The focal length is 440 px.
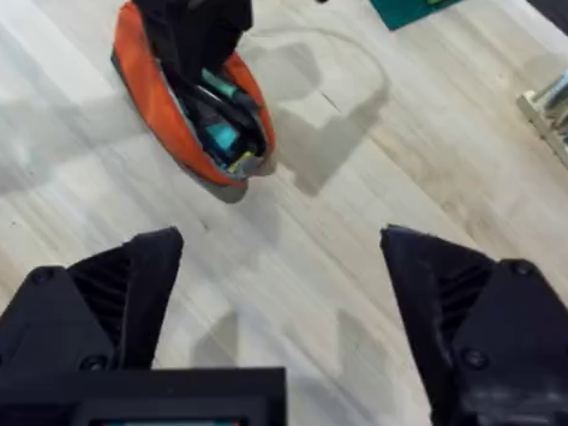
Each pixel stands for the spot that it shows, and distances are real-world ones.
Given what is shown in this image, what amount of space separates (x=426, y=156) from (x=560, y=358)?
435mm

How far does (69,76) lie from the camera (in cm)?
50.1

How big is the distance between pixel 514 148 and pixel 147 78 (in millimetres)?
430

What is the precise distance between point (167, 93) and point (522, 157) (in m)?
0.418

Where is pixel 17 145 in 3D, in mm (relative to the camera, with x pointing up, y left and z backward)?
(73, 291, -474)

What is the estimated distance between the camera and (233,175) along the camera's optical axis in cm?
44.2

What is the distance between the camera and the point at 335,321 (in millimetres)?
459

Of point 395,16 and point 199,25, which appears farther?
point 395,16

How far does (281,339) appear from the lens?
450mm

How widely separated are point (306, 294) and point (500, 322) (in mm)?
348

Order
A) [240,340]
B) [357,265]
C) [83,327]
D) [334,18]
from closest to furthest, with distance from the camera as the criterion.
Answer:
[83,327] < [240,340] < [357,265] < [334,18]

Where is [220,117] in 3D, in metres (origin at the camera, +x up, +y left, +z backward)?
(0.103, 0.068, -0.469)

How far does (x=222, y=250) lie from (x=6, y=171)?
24.7 cm

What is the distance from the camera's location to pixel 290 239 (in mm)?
477

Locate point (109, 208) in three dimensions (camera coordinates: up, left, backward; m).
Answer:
(0.005, 0.186, -0.467)

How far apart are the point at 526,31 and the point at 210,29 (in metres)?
0.459

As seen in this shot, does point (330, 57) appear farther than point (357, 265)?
Yes

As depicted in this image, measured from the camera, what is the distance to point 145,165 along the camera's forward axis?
0.483 m

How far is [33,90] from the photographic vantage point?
0.492 m

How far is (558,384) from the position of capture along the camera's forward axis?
10.3 centimetres

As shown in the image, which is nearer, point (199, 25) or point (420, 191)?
point (199, 25)

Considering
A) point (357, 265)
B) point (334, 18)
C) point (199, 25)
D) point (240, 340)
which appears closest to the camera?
point (199, 25)

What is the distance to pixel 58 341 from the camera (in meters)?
0.117
